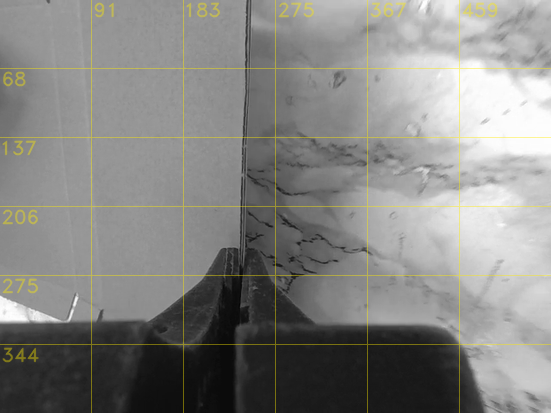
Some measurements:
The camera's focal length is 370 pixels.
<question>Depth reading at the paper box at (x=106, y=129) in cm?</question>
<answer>20.2 centimeters</answer>
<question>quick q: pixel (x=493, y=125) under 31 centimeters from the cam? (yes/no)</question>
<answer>Yes</answer>
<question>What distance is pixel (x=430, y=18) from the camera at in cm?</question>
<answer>15.8 centimeters</answer>
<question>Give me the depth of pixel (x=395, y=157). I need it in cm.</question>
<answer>17.1 centimeters</answer>
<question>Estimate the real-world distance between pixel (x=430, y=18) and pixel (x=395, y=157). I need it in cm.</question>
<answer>5.9 centimeters</answer>
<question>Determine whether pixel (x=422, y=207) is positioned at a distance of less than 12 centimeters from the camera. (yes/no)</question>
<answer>No</answer>
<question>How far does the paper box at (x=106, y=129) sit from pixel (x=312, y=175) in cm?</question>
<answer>11.6 centimeters</answer>
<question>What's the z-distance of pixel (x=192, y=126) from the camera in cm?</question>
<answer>17.2 centimeters</answer>
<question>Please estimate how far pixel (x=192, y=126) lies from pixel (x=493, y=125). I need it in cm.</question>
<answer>12.8 centimeters</answer>
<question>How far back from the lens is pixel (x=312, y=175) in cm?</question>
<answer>18.7 centimeters</answer>
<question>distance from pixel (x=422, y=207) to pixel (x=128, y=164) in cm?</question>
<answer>14.9 centimeters</answer>
